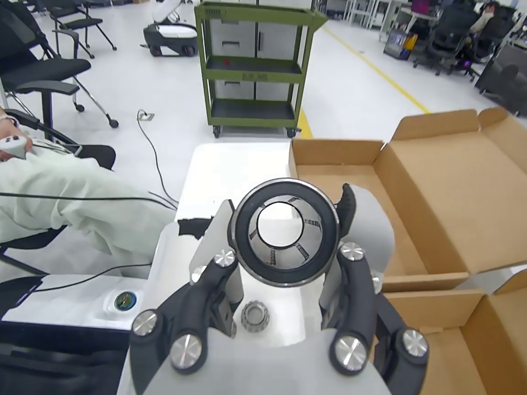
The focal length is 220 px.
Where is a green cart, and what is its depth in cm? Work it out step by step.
Position in the image: (257, 69)
Edges: (200, 69), (307, 68)
Apparent size = √((307 − 200)² + (69 − 68)²) = 107 px
Physical size ≈ 68.5 cm
Depth = focal length × physical size ÷ apparent size = 220 × 68.5 ÷ 107 = 140.8 cm
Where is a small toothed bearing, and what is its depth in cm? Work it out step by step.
Position in the image: (255, 315)
Edges: (240, 316), (269, 316)
Apparent size = 269 − 240 = 29 px
Physical size ≈ 3.8 cm
Depth = focal length × physical size ÷ apparent size = 220 × 3.8 ÷ 29 = 28.8 cm
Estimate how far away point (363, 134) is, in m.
1.807
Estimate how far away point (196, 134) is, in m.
1.680
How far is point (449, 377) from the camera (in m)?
0.250
